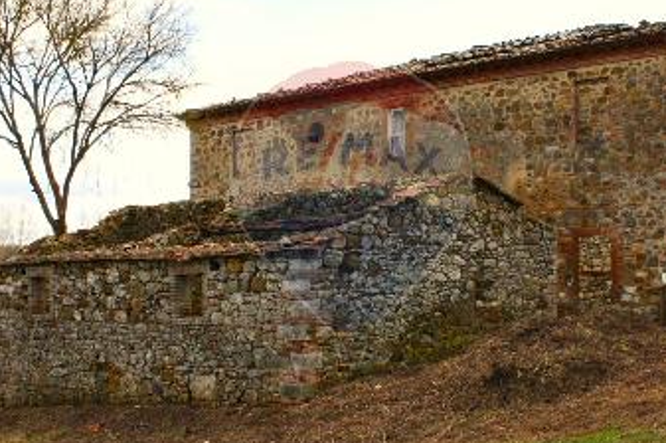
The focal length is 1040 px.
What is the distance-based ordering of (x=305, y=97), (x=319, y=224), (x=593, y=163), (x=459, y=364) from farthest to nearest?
(x=305, y=97)
(x=593, y=163)
(x=319, y=224)
(x=459, y=364)

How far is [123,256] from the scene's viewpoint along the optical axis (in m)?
15.1

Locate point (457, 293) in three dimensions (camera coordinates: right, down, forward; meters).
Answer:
(1.82, 1.05, 15.05)

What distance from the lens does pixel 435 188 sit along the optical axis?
14922mm

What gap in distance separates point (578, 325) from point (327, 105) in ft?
33.3

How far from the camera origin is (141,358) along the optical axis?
48.4ft

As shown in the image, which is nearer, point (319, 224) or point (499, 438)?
point (499, 438)

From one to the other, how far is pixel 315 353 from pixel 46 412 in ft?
14.9

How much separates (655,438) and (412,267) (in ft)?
18.5

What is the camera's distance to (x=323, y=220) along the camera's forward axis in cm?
1602

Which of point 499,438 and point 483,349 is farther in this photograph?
point 483,349

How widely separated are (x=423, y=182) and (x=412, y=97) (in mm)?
6477

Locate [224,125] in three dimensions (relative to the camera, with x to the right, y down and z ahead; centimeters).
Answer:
(-263, -231, 2512)

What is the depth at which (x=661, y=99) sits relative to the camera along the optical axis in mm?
18166

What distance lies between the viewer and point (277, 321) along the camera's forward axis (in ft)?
44.7

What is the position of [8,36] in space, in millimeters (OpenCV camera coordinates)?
(-8075, -4600, 25996)

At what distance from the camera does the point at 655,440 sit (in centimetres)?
922

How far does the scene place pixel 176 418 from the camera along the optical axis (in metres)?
13.8

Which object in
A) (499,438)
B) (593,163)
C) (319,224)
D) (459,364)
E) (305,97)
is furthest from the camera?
(305,97)

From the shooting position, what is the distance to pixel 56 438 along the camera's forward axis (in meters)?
14.0

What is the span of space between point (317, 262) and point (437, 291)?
2.15 metres

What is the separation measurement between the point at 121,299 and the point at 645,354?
7362mm

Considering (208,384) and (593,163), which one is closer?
(208,384)
